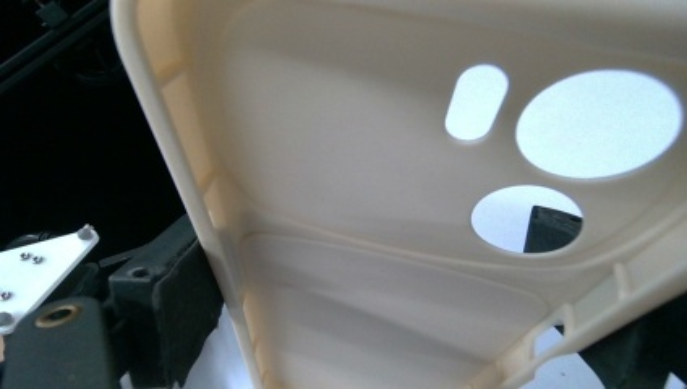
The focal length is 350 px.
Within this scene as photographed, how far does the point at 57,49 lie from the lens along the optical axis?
32.29 inches

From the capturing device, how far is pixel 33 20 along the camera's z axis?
82.2cm

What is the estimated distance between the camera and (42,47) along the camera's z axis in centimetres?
81.2

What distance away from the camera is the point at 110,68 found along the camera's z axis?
3.070 feet

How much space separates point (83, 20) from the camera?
2.705 ft

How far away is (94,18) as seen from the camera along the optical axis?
2.721ft
